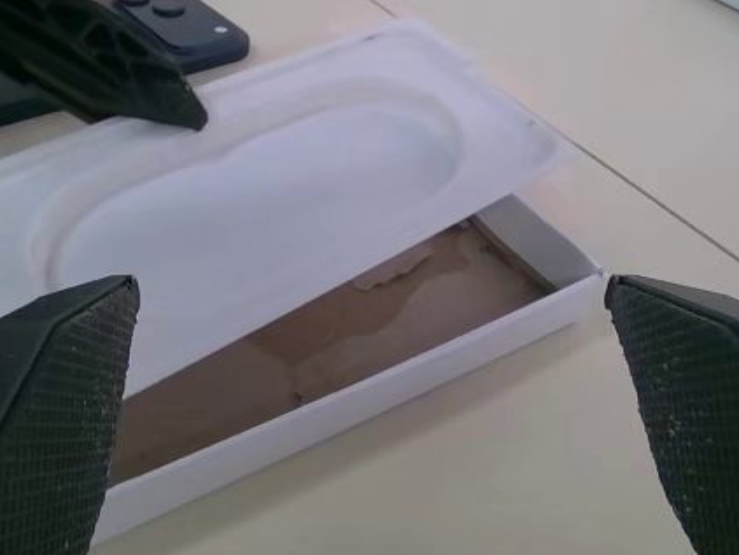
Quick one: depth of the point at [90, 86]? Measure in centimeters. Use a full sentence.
From the lens, the point at [90, 86] is about 19.4 centimetres away.
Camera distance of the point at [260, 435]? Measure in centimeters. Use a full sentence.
The camera is separated from the point at [260, 435] by 18.4 centimetres.
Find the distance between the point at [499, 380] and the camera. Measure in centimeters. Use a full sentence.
Measured from the camera, the point at [499, 380] is 22.7 centimetres away.
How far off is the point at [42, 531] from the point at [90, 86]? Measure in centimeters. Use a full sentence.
The real-world distance between the point at [90, 86] and the point at [42, 531] is approximately 16.0 centimetres.
